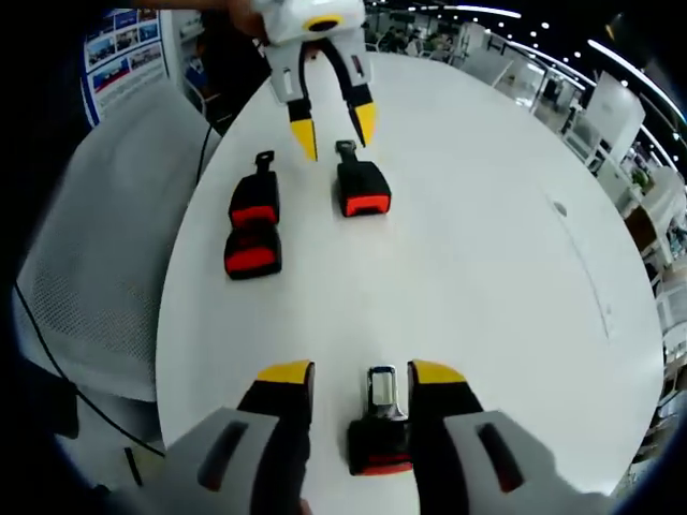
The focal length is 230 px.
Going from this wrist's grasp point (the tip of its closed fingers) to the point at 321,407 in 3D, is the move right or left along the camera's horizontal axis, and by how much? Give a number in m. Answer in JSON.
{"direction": "left", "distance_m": 0.026}

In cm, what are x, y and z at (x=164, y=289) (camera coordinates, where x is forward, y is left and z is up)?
(18.2, 20.0, -2.9)

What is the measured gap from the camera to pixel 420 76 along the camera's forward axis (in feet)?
2.11

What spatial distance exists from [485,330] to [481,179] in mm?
228

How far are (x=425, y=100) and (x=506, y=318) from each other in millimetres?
556

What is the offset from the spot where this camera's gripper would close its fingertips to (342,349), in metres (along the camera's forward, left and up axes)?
(0.040, 0.010, -0.005)

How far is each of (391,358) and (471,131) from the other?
1.554 ft

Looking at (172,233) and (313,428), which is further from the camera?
(172,233)

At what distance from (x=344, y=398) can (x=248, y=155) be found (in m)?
0.34

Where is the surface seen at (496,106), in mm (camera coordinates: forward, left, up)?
(556, -536, 574)

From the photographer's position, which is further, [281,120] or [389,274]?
[281,120]

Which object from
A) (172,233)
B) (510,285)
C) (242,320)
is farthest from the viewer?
(172,233)

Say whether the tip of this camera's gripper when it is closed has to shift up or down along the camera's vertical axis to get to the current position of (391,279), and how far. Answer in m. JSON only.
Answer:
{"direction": "up", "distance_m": 0.047}

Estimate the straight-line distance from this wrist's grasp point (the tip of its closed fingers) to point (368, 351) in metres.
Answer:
0.04

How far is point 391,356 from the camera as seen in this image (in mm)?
163

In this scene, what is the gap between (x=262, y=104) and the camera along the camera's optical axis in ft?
1.38

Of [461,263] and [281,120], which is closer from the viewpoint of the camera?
[461,263]

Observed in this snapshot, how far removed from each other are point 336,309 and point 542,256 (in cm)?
26.6

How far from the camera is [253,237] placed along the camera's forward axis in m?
0.18

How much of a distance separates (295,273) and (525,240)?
27.7cm

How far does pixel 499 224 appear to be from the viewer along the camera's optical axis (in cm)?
23.8

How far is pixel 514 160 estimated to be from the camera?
1.099ft

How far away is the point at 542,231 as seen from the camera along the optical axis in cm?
24.0

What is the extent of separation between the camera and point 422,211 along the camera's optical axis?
240mm

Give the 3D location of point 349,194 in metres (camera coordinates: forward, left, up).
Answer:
(0.210, 0.001, 0.065)

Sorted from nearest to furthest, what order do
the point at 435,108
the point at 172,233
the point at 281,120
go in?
the point at 172,233
the point at 281,120
the point at 435,108

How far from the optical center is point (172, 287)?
0.602ft
